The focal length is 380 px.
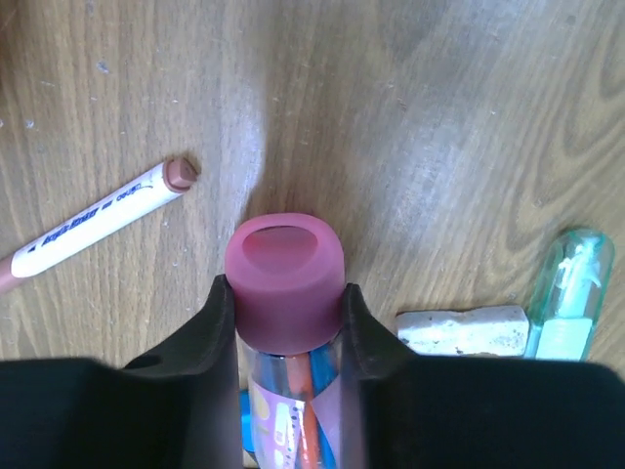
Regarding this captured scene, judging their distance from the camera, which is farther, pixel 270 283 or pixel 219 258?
pixel 219 258

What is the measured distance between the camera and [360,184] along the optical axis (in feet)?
0.466

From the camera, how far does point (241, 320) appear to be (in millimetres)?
100

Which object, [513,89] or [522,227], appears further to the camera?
[522,227]

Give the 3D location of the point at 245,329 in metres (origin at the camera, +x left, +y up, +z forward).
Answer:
(0.017, -0.022, 0.094)

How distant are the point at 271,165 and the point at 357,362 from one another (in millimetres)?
87

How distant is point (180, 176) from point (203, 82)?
33 millimetres

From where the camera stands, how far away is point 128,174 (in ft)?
0.478

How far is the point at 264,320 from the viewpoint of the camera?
120mm

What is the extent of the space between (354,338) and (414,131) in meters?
0.078

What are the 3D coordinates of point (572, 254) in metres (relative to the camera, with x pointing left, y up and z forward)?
(-0.097, -0.006, 0.142)

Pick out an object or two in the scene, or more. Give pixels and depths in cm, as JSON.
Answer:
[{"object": "eraser", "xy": [464, 330], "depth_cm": 16.2}, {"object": "green marker", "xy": [571, 293], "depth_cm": 14.8}, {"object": "white pen", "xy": [98, 220], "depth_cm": 14.6}, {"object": "wood tabletop", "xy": [439, 117], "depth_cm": 12.8}, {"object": "pink marker", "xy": [284, 274], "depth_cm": 11.9}]

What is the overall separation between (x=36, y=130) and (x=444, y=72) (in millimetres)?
145

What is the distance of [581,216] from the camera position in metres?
0.144

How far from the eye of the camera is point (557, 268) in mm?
148

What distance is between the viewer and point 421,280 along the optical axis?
0.537 ft

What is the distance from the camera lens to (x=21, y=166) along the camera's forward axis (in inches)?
5.77
